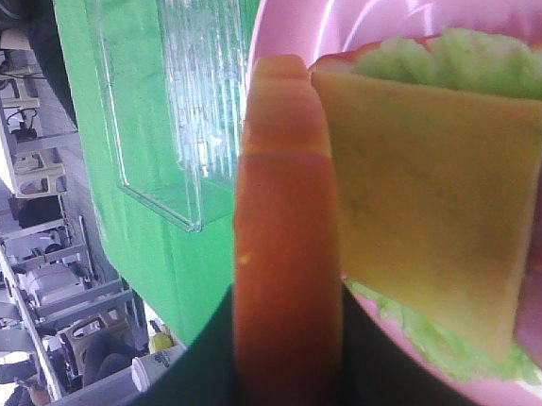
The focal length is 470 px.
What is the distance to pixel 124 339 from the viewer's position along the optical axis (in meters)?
3.384

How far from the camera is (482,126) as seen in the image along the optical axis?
0.411ft

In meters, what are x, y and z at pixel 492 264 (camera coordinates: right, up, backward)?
(0.063, -0.017, -0.134)

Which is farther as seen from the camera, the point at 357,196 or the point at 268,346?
the point at 357,196

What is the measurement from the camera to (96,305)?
129.60 inches

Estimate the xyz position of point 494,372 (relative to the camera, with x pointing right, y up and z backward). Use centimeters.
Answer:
(7.1, -5.4, -15.2)

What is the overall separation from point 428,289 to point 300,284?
9.4 cm

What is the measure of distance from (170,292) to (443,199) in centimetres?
38.9

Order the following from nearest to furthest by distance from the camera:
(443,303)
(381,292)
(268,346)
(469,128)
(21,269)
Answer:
(268,346)
(469,128)
(443,303)
(381,292)
(21,269)

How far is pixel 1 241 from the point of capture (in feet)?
13.075

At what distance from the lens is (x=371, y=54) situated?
0.160 metres

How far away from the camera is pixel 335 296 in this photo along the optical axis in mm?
80

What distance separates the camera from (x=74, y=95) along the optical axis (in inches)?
23.99

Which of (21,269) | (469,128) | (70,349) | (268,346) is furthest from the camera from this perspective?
(21,269)

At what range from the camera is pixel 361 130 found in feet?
0.523

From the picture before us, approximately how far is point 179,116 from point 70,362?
348.8cm

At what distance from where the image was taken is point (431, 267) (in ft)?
0.497

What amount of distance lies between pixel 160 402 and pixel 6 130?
1.869m

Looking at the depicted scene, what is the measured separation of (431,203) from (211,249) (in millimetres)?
253

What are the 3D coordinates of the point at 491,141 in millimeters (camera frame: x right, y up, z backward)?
(58, 16, -124)

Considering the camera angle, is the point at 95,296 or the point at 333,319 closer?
the point at 333,319

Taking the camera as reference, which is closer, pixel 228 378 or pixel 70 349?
pixel 228 378

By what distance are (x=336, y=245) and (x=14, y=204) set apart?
4.887 meters
